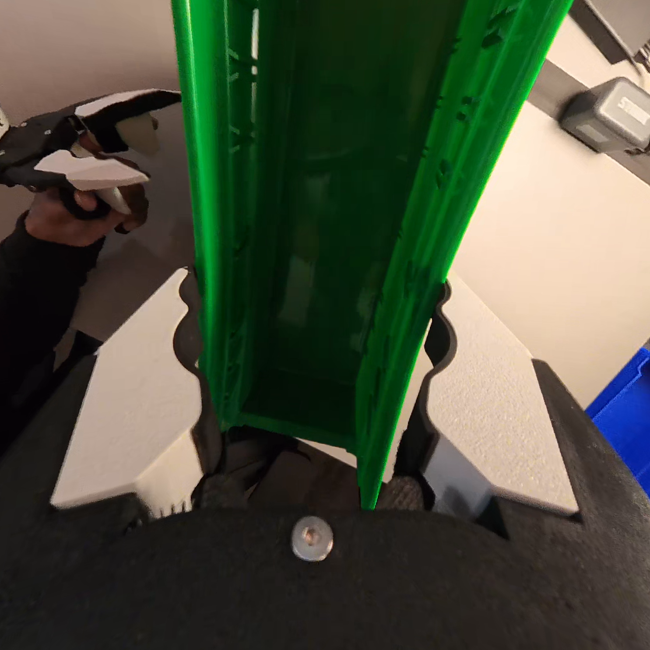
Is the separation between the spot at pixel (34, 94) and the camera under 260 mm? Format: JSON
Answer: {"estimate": false}
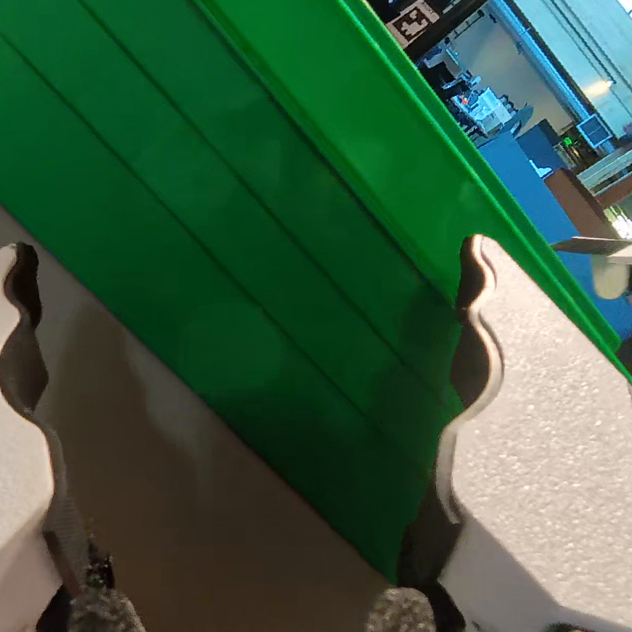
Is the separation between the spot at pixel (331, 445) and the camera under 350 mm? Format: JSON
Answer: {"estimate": true}
